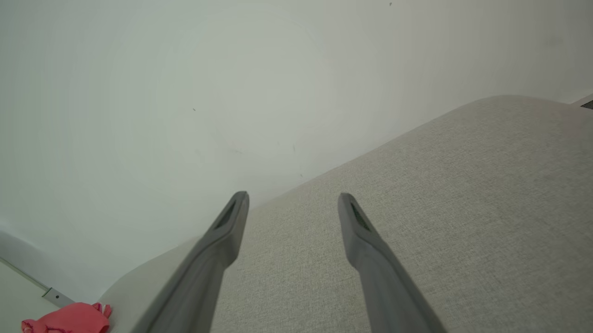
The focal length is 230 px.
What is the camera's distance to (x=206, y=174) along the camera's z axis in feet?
2.428

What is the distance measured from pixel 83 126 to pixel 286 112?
63.1 cm

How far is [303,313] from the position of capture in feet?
0.719

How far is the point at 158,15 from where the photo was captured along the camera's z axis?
20.83 inches

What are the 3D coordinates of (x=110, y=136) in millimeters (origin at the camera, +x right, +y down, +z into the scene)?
(-577, -149, 686)

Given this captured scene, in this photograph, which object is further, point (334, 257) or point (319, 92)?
point (319, 92)

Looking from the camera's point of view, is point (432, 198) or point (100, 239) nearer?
point (432, 198)

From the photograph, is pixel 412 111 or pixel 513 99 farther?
pixel 412 111

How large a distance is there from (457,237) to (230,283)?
27.5 centimetres

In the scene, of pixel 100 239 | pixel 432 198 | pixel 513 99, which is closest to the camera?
pixel 432 198

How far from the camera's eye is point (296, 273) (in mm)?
263

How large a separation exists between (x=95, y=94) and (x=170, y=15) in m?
0.325

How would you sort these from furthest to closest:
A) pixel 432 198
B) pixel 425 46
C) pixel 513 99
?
pixel 425 46
pixel 513 99
pixel 432 198

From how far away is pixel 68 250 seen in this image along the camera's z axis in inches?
37.47

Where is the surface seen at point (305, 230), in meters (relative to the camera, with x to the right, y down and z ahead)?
(0.014, 0.064, 0.318)

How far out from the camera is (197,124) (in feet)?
2.159

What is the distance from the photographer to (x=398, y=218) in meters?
0.250

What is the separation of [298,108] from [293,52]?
0.457 ft

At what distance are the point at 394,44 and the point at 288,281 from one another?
23.35 inches

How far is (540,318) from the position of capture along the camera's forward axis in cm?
13.3

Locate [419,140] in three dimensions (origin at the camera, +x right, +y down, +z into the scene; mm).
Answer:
(203, -73, 368)

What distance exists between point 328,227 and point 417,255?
11.4 cm

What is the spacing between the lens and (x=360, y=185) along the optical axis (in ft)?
1.112
